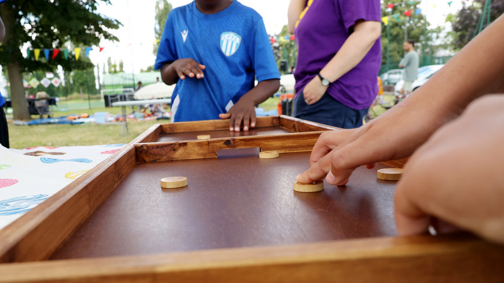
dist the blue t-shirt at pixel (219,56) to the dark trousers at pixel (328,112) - 0.5 m
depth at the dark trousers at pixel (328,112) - 2.2 m
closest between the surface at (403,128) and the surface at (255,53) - the surface at (403,128)
